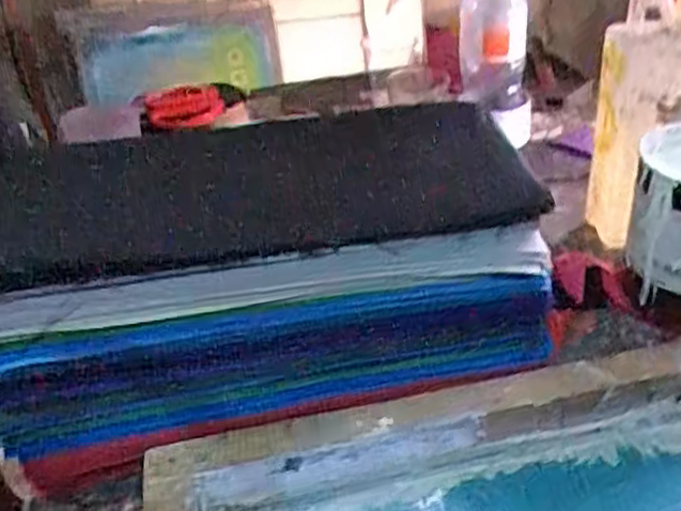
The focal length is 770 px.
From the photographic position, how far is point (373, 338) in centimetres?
50.5

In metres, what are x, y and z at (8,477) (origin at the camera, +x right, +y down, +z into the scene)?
(-0.210, 0.140, 0.495)

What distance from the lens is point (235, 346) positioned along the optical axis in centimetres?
48.9

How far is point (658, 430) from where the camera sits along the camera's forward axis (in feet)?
1.70

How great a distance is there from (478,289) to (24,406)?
294 millimetres

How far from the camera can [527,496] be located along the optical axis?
48.6cm

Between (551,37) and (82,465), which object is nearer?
(82,465)

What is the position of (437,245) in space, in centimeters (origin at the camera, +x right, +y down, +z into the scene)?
(6.2, -0.6, 48.6)

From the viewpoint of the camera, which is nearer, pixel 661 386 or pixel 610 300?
pixel 661 386

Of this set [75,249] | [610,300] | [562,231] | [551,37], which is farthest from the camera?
[551,37]

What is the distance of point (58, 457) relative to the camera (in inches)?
19.50

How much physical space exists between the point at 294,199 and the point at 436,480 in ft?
0.83

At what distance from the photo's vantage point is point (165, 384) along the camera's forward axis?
1.626ft

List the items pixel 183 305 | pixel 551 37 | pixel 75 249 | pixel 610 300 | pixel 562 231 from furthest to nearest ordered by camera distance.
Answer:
pixel 551 37 > pixel 562 231 > pixel 610 300 > pixel 183 305 > pixel 75 249

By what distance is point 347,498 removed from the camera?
49.1cm

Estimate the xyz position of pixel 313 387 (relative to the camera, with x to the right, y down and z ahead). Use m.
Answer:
(-0.018, 0.088, 0.515)

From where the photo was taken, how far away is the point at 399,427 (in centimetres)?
49.3

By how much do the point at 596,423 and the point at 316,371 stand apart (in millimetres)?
190

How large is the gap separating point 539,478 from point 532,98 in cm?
48.4

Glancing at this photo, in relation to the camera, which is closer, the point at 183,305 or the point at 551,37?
the point at 183,305

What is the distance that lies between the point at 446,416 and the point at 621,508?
0.404ft

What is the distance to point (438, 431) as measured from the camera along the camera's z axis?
1.617ft

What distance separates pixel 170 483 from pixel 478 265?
0.765 feet
